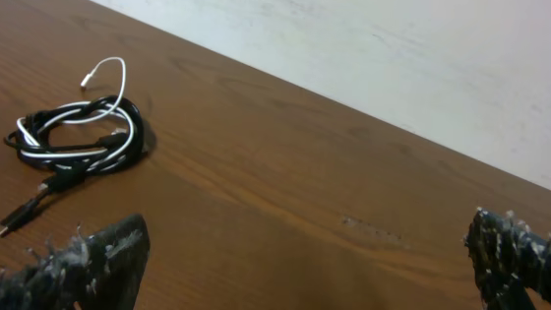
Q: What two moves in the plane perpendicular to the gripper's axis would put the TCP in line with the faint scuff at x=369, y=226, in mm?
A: Move 74 millimeters to the right and 173 millimeters down.
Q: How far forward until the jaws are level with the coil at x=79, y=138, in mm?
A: The coil at x=79, y=138 is 224 millimeters ahead.
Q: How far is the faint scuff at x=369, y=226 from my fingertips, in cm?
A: About 28.0 centimeters.
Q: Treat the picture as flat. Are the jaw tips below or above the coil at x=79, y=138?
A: In the picture, the jaw tips are below the coil at x=79, y=138.
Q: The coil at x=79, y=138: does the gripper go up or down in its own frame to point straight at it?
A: In the gripper's own frame, pointing straight at the coil at x=79, y=138 requires the gripper to move down.
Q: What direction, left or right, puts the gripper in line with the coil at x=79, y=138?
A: I'd say left.
